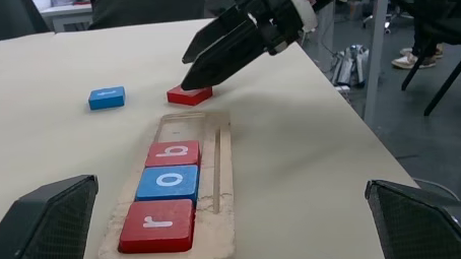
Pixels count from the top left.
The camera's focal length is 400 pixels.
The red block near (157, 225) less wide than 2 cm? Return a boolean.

False

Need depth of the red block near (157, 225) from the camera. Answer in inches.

Estimated at 6.9 in.

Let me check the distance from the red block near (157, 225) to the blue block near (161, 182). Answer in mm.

It's about 37 mm.

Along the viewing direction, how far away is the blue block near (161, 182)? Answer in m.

0.207 m or so.

